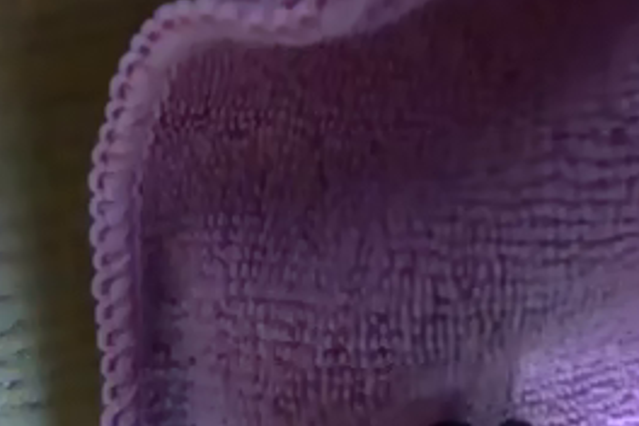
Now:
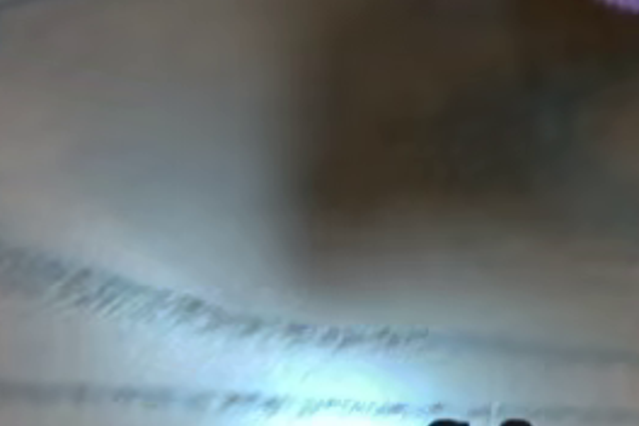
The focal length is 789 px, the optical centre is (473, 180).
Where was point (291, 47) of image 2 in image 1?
out of view
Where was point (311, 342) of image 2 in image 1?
out of view
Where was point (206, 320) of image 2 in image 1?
out of view
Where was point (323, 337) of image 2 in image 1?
out of view
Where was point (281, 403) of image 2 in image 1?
out of view
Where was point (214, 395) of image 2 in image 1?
out of view
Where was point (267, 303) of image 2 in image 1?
out of view
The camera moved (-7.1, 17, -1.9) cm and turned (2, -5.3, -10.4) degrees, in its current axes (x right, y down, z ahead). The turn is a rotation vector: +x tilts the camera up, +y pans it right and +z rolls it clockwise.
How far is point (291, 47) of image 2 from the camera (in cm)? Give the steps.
In image 1: out of view, so can't triangulate
Depth ≈ 12.7 cm
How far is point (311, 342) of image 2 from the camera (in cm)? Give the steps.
In image 1: out of view, so can't triangulate
Depth ≈ 13.6 cm
